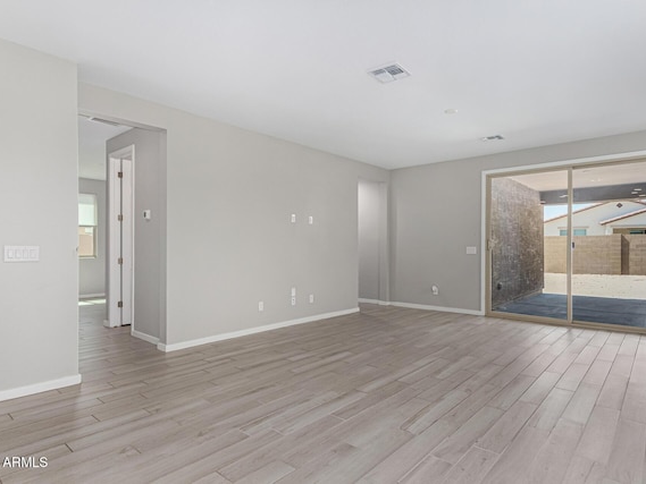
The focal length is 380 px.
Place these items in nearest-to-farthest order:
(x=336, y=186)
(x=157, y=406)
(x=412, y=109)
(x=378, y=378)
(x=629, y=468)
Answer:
(x=629, y=468) → (x=157, y=406) → (x=378, y=378) → (x=412, y=109) → (x=336, y=186)

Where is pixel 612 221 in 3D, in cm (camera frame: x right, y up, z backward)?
(437, 31, -561)

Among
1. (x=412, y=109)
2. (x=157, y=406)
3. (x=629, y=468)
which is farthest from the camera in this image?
(x=412, y=109)

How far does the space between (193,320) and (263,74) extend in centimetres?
281

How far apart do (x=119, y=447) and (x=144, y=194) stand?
341cm

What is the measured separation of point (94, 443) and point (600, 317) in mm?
6441

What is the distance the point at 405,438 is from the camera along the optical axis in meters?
2.30

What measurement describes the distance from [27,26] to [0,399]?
8.93 ft

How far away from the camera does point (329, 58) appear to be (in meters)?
3.07

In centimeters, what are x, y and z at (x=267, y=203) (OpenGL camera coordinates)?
(-77, 54, -526)

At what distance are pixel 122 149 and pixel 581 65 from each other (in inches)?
213

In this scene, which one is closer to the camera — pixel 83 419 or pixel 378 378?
pixel 83 419

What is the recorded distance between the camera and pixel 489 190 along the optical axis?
630cm

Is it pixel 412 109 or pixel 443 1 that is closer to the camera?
pixel 443 1

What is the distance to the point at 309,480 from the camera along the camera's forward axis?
1883 millimetres

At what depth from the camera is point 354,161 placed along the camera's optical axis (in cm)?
679

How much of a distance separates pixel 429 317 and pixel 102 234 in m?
7.63

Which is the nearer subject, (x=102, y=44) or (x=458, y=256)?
(x=102, y=44)

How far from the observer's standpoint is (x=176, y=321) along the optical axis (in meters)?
4.30

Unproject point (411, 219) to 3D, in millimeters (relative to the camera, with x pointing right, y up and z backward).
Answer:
(1701, 436, -7205)

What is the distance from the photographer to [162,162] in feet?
14.1

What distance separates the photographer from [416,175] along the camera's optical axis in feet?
23.5

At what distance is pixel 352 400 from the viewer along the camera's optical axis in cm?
286
